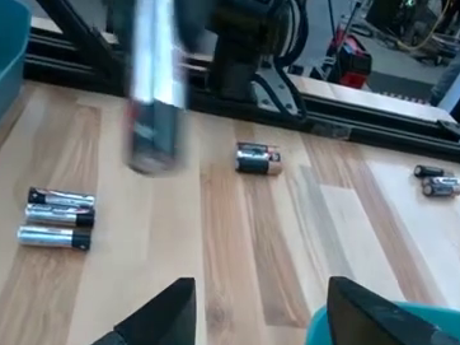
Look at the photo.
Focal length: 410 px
The battery located at [34, 236]: left or right of the hand?
Answer:
left
How far does the hand have to reach forward to get level with the battery located at [34, 236] in meters? Just the number.
Answer:
0.172
